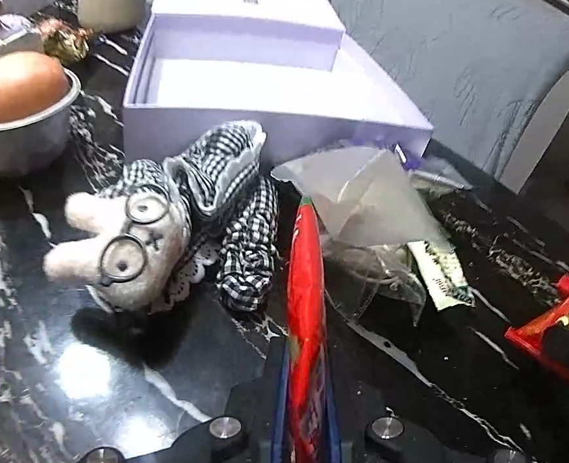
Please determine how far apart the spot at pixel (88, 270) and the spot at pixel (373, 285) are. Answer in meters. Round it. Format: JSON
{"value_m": 0.14}

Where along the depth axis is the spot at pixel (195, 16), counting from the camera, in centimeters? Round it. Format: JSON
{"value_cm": 38}

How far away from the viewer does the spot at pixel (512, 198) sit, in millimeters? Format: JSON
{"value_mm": 358}

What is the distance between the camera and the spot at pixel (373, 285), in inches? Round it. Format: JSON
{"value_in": 8}

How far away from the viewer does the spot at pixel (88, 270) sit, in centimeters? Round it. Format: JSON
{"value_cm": 15}

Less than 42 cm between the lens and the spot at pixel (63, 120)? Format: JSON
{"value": true}

